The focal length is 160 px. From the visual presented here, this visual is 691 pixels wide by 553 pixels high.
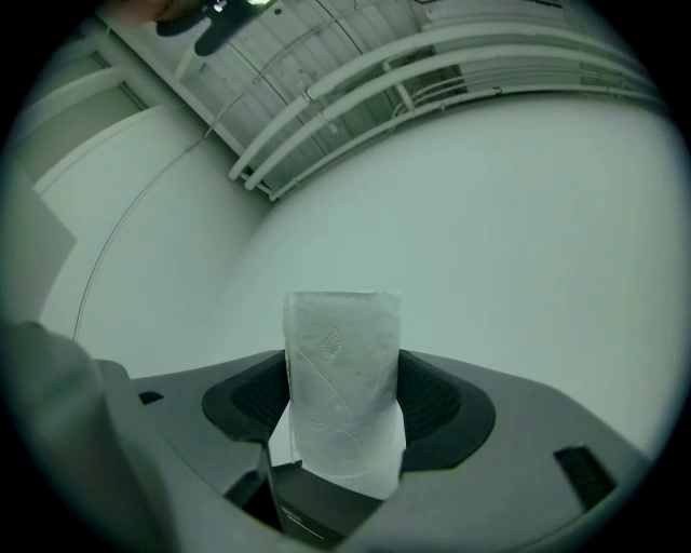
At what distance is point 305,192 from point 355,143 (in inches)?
19.14

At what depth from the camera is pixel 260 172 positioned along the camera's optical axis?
1096 mm

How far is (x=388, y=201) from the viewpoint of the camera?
19.18 inches

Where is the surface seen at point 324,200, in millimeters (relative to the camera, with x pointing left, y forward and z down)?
(115, 776, -369)

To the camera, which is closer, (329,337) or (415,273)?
(329,337)

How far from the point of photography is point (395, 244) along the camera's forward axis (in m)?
0.374

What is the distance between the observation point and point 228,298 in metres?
0.803

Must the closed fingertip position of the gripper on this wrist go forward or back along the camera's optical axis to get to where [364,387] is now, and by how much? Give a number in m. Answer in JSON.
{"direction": "back", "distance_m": 0.033}

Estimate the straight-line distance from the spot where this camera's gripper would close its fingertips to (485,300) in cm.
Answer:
24.4

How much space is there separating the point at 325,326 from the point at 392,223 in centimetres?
40.2

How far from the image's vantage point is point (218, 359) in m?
0.533

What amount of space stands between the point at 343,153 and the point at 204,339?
1.556 m

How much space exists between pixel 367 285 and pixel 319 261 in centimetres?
21.0

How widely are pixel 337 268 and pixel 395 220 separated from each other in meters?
0.203

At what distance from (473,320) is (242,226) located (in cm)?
153.1

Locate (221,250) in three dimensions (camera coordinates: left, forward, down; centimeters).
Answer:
(91.5, 101.7, -17.4)

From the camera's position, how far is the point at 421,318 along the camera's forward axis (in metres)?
0.254

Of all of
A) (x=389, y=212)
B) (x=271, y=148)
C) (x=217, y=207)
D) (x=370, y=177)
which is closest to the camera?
(x=389, y=212)

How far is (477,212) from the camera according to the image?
293mm

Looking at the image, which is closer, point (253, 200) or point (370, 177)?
point (370, 177)

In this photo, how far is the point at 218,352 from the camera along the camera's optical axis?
1.834ft

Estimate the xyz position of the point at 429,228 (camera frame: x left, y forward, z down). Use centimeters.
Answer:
(-18.7, 34.4, -10.4)

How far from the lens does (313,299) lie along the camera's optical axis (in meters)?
0.080

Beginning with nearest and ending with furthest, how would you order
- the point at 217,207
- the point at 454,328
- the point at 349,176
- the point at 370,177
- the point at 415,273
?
1. the point at 454,328
2. the point at 415,273
3. the point at 370,177
4. the point at 349,176
5. the point at 217,207

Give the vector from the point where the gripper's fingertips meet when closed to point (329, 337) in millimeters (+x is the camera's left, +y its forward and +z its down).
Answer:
(1, -31, -22)

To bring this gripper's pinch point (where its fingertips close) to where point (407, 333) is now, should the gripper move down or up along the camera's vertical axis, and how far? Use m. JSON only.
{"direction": "down", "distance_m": 0.045}

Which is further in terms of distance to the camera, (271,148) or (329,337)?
(271,148)
